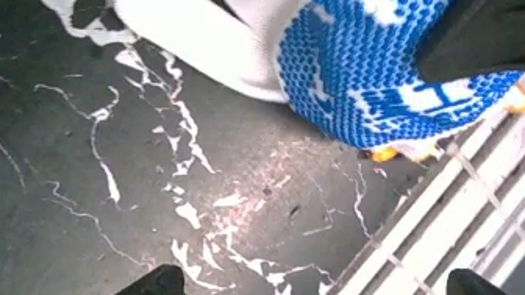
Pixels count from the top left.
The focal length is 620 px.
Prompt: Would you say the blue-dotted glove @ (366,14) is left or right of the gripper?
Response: right

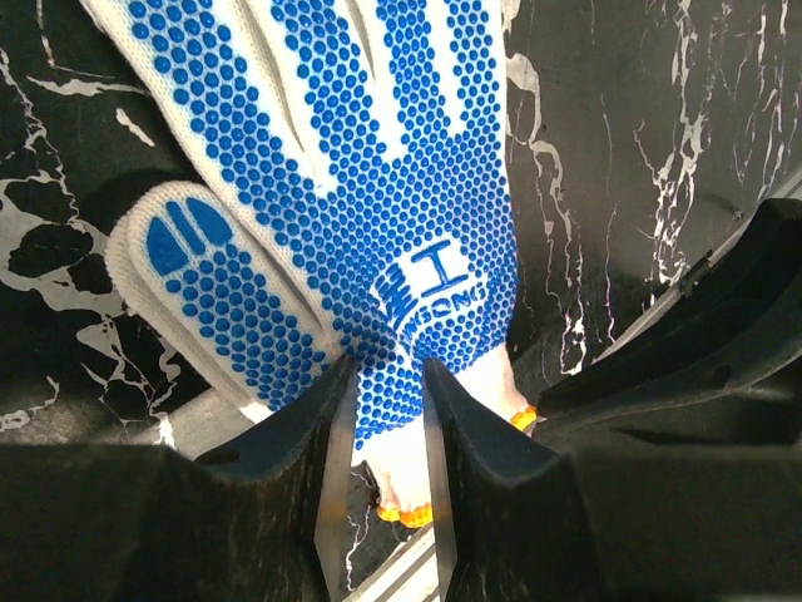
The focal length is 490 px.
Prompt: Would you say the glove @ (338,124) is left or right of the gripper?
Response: left

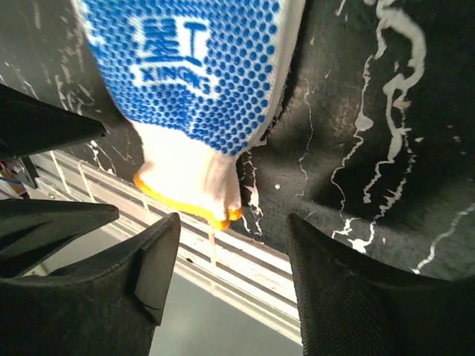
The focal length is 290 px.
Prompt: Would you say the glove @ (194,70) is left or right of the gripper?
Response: left

